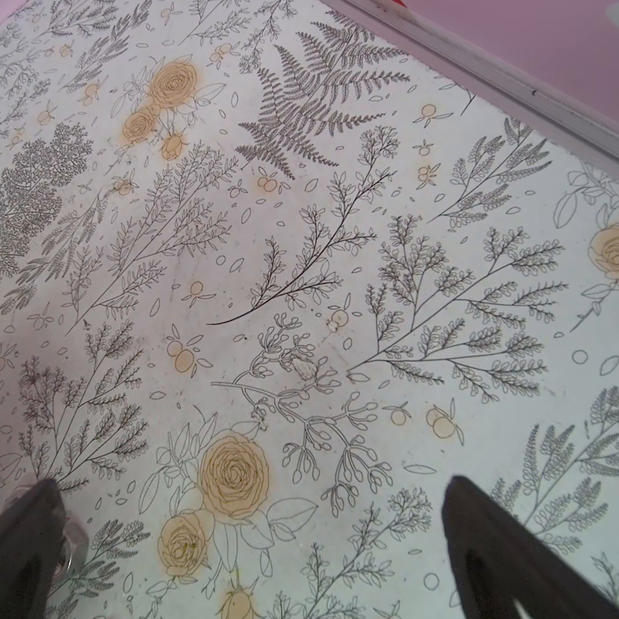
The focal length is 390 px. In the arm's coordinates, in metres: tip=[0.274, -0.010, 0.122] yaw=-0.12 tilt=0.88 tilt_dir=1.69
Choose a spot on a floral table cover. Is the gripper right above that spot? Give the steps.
Floral table cover: at (199, 270)
Spot straight below the gripper: (315, 477)
Offset right in the picture ≈ -0.069 m
Offset up in the picture ≈ 0.112 m
Picture right, in the arm's axes = (cos(yaw), sin(yaw)) = (cos(-0.12), sin(-0.12)) = (0.993, -0.120)
Picture up, in the arm's axes = (-sin(yaw), cos(yaw)) = (0.120, 0.993)
Move = offset right × picture right + offset up × picture up = -0.069 × (0.993, -0.120) + 0.112 × (0.120, 0.993) = (-0.055, 0.119) m
New position = tip + move = (0.274, -0.010) + (-0.055, 0.119) = (0.219, 0.109) m
Distance to move = √((-0.055)² + 0.119²) = 0.131 m
Lined up (within 0.02 m)? 0.131 ≥ 0.02, so no
